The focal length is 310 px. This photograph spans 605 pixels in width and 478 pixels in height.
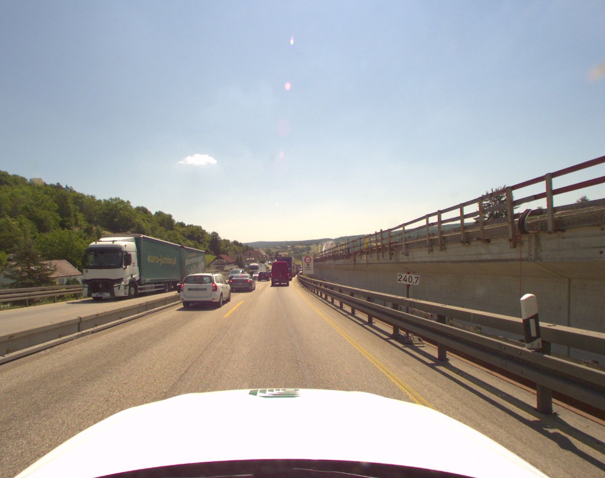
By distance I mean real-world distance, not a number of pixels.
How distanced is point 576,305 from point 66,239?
82540 millimetres

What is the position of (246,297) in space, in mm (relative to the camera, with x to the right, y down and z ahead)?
(-3496, 3558, 18420)

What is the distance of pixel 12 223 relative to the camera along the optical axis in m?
66.0

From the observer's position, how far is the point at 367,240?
25371 millimetres

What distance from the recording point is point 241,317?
396 inches

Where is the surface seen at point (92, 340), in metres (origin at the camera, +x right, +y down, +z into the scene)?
(-4.95, 2.33, 6.55)

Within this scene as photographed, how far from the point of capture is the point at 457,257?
1355 centimetres

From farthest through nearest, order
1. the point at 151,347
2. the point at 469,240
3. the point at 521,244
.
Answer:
the point at 469,240, the point at 521,244, the point at 151,347

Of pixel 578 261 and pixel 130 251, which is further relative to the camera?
pixel 130 251

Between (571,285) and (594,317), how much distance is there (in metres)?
1.05

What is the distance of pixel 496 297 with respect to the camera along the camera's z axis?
1282 cm

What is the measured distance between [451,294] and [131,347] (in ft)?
47.9

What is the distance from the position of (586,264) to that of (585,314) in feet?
5.90

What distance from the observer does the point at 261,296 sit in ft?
63.1

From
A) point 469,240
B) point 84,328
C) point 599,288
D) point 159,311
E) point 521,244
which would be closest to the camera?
point 84,328

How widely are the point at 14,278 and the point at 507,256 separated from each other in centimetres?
5368

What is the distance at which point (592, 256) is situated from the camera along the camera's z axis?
8255mm

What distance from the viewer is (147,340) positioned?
651 cm

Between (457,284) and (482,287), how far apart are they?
175cm

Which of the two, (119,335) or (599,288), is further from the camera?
(599,288)

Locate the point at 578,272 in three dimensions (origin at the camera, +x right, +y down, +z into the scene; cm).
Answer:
(742, 96, 925)

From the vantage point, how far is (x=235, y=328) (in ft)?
26.5

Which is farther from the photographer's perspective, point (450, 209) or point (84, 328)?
point (450, 209)
